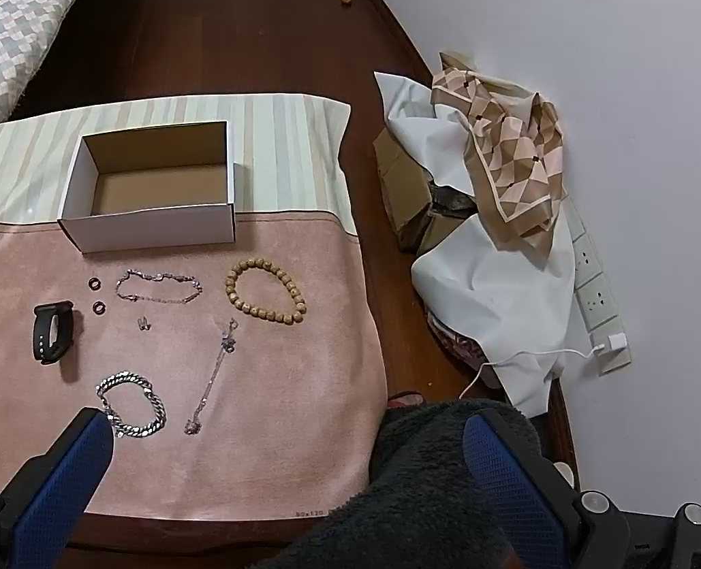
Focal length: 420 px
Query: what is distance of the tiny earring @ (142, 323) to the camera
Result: about 37.9 cm
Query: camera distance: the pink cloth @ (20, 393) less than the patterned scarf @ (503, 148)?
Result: yes
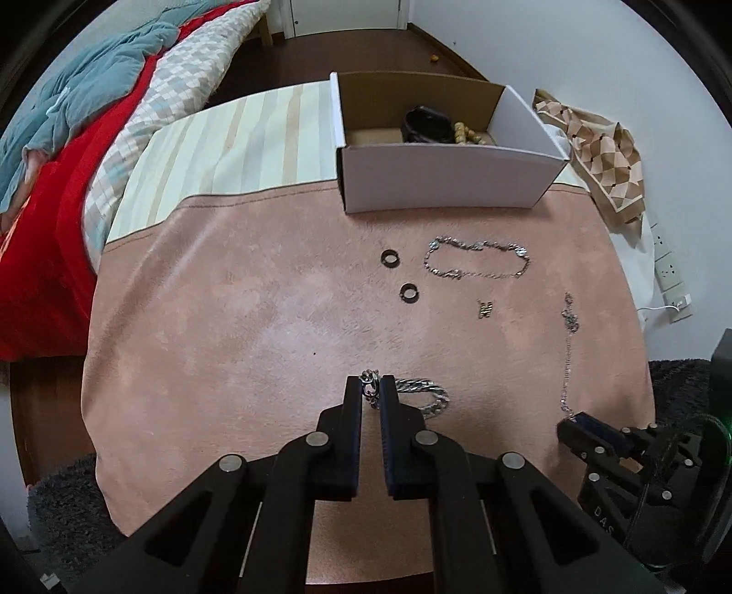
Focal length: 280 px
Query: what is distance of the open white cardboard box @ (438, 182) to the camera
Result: about 18.8 cm
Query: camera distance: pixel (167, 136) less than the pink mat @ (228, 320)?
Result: no
